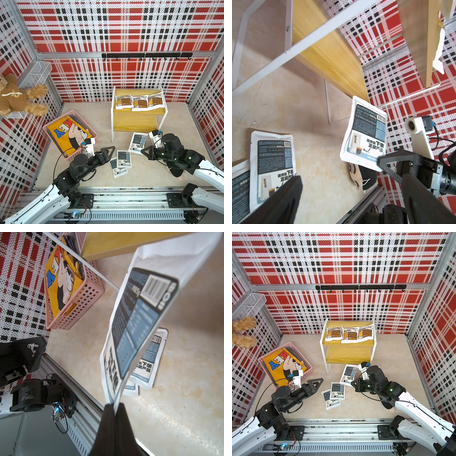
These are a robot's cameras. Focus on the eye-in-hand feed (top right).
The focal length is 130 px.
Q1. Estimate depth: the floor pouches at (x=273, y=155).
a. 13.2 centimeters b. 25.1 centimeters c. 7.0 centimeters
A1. b. 25.1 centimeters

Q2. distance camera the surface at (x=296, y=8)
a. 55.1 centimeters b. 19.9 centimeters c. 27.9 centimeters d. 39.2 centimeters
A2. b. 19.9 centimeters

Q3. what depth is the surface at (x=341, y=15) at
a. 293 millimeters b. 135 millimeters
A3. b. 135 millimeters

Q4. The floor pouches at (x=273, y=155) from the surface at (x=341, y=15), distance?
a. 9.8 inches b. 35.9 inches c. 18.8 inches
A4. a. 9.8 inches

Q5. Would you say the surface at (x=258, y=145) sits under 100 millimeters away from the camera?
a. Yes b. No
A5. b. No

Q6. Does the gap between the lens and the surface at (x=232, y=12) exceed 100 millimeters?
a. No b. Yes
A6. b. Yes

